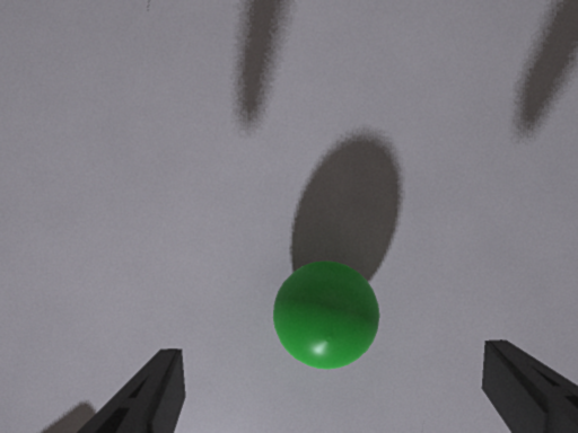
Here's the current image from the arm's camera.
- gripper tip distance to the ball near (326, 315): 0.014 meters
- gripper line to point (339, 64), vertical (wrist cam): 0.071 meters up
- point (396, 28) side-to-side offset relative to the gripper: 0.019 meters to the right
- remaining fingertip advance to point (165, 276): 0.041 meters
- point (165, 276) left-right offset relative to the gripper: 0.048 meters to the left
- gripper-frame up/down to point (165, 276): 0.008 meters up
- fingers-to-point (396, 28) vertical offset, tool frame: 0.080 meters up
